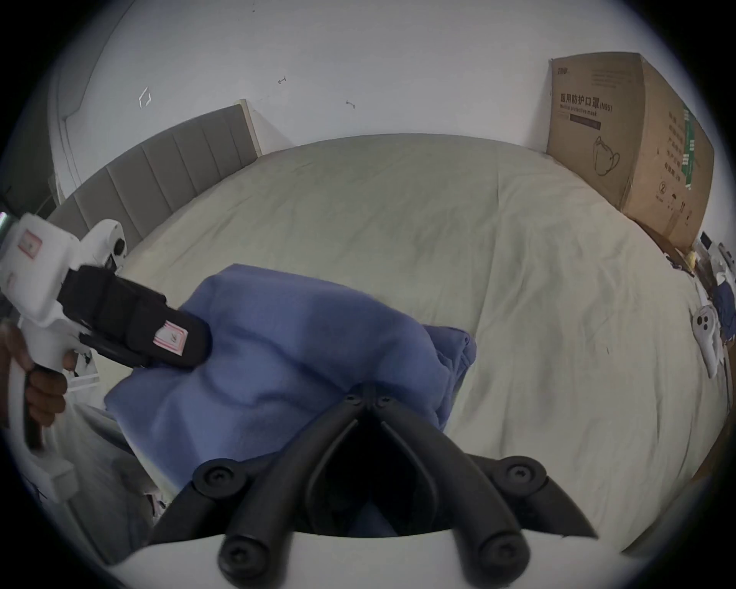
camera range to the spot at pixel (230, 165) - 824 mm
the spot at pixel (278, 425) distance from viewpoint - 101 mm
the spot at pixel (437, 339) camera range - 126 mm
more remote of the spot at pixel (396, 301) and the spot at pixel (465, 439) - the spot at pixel (396, 301)
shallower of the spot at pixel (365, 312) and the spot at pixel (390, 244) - the spot at pixel (365, 312)
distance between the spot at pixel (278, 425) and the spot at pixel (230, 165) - 1203 mm
